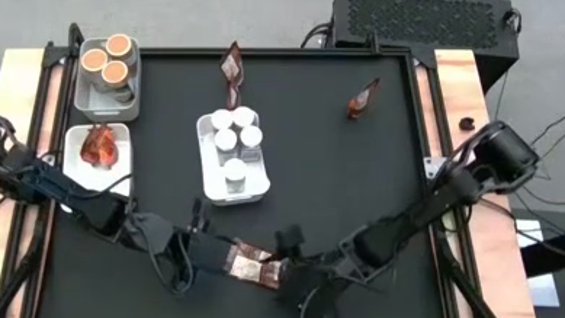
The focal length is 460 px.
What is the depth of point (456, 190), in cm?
66.1
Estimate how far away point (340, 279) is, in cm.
72.0
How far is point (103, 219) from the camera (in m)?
0.780
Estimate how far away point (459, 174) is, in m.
0.661
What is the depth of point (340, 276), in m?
0.720
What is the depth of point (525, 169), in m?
0.645
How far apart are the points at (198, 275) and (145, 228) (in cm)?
16.2
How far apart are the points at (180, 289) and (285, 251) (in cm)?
20.6
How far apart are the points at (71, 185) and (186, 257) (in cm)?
22.1
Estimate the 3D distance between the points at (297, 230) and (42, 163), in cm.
47.7
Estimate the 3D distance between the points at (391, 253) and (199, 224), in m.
0.335
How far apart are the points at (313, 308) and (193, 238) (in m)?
0.264
